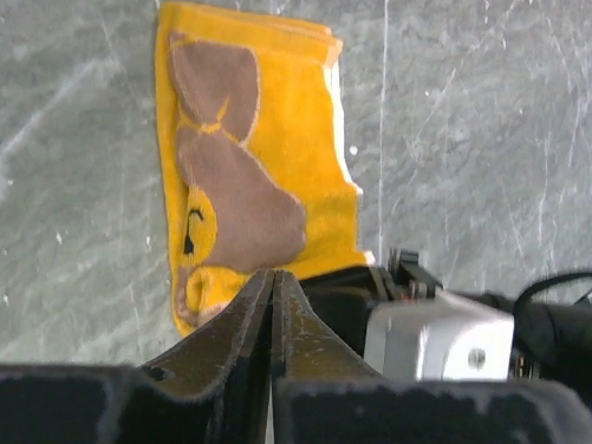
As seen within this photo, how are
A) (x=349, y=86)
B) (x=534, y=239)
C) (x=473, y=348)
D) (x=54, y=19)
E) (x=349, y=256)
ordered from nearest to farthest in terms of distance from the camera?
(x=473, y=348) → (x=54, y=19) → (x=349, y=256) → (x=349, y=86) → (x=534, y=239)

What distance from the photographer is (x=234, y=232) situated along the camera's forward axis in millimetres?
289

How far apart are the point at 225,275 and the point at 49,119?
12.4cm

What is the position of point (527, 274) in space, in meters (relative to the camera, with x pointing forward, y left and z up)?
(0.491, -0.223, -0.051)

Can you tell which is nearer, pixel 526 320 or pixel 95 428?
pixel 95 428

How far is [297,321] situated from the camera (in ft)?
0.328

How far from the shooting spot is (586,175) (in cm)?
56.0

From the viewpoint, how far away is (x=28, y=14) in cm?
25.8

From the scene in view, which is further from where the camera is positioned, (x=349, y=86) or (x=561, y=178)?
(x=561, y=178)

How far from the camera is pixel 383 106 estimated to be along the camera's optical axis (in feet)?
1.291

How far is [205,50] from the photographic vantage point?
0.284 meters

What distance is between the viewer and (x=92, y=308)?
0.888 ft

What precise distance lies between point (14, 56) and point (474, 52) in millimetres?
373

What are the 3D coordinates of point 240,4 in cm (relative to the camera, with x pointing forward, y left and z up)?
(32.7, 3.6, 14.1)

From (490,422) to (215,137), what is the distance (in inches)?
10.57

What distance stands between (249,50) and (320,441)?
29.6cm

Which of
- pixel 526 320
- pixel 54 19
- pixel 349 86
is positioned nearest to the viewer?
pixel 526 320

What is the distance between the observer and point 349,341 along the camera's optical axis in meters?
0.232

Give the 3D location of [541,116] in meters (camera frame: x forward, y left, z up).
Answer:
(0.515, -0.250, 0.108)

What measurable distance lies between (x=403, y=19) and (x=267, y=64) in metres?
0.160

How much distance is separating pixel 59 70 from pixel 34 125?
1.29 inches

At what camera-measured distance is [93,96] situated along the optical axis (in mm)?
275

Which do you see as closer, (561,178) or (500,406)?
(500,406)
